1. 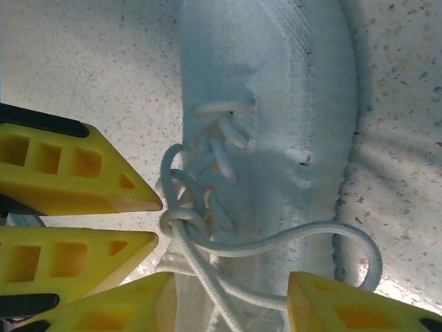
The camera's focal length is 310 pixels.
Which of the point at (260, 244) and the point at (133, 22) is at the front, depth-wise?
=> point at (260, 244)
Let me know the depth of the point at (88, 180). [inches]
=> 4.3
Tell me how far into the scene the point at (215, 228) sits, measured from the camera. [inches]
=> 5.1
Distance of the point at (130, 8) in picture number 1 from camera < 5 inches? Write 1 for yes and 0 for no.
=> 0
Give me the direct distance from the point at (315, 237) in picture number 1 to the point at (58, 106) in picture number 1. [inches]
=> 14.2
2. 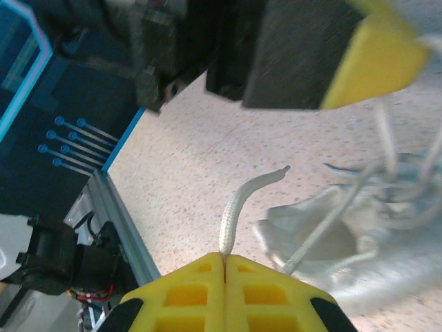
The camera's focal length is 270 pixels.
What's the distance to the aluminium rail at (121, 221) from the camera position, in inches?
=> 19.4
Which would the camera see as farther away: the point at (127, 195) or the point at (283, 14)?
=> point at (127, 195)
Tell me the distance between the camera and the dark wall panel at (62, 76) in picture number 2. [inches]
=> 22.1
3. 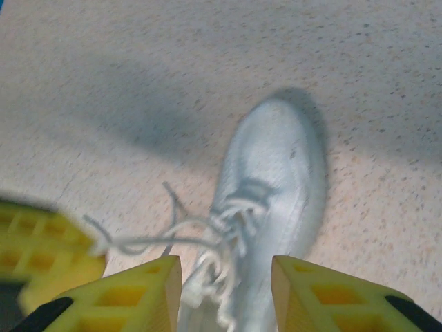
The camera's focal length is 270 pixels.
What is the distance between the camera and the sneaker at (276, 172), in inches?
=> 8.7
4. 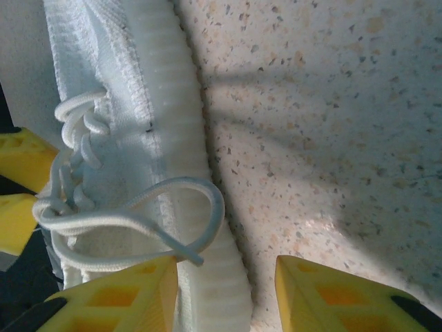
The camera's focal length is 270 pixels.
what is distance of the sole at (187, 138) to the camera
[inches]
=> 4.8
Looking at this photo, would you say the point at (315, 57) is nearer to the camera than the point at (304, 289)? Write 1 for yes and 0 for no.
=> 0
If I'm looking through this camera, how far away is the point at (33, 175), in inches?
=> 7.9
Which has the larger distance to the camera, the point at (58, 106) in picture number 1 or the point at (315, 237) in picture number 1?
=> point at (58, 106) in picture number 1
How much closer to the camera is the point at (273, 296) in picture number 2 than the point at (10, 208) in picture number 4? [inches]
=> 3.3
